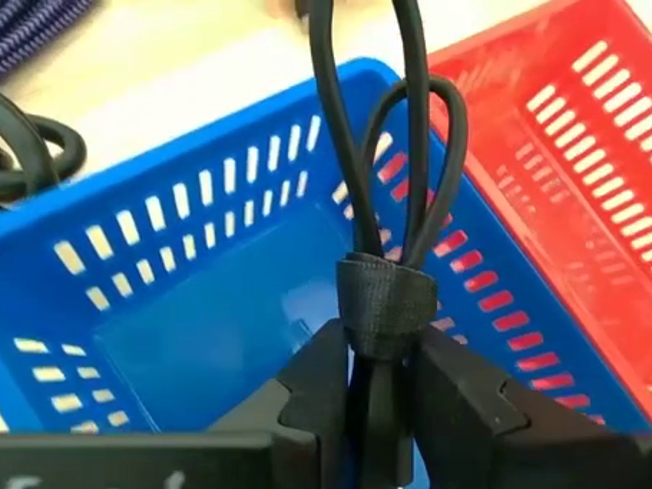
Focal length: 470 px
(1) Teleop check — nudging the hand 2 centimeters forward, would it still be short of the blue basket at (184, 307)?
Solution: Yes.
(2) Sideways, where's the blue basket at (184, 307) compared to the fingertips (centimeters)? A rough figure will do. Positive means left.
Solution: 6
